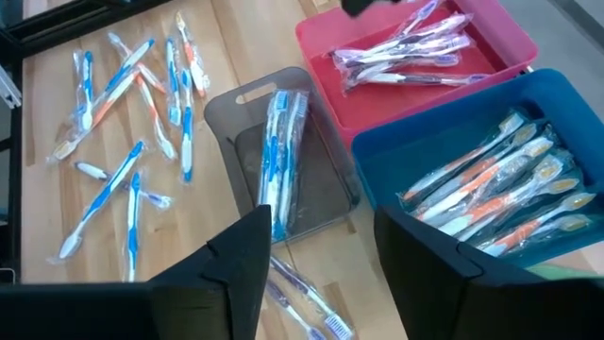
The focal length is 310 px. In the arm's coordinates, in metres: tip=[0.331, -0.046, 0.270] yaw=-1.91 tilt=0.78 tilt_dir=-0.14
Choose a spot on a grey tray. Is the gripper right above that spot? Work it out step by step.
Grey tray: pixel (325, 179)
Going straight down, the gripper lands at: (355, 272)
Offset right in the picture ≈ -0.031 m
Offset up in the picture ≈ 0.115 m
Picture right, in the arm's axes = (cos(yaw), sin(yaw)) = (cos(-1.91), sin(-1.91)) = (-0.333, -0.943)
Picture up, in the arm's axes = (-sin(yaw), cos(yaw)) = (0.943, -0.333)
Move = offset right × picture right + offset up × picture up = -0.031 × (-0.333, -0.943) + 0.115 × (0.943, -0.333) = (0.119, -0.009) m
New position = tip + move = (0.331, -0.046) + (0.119, -0.009) = (0.450, -0.055) m
Distance to move = √(0.119² + (-0.009)²) = 0.119 m
Lined up (within 0.02 m)? 0.119 ≥ 0.02, so no
